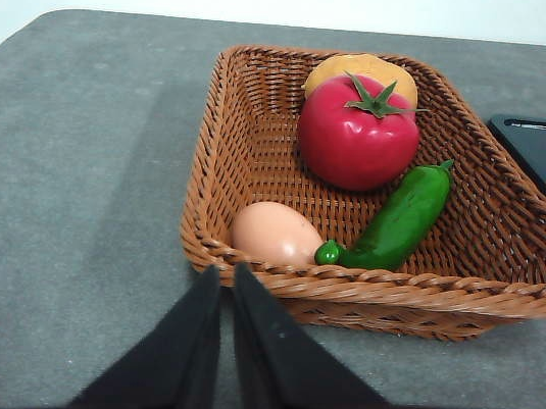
For alignment with the cucumber at pixel column 403, row 217, is a rightward move of the end effector required? True or false?
true
If we only count the gripper's forward direction, how far is the cucumber at pixel column 403, row 217 from the fingertips? No need to be exact.
Approximately 141 mm.
how much distance between gripper fingers and the basket at pixel column 230, row 140
No need to be exact.
About 204 mm.
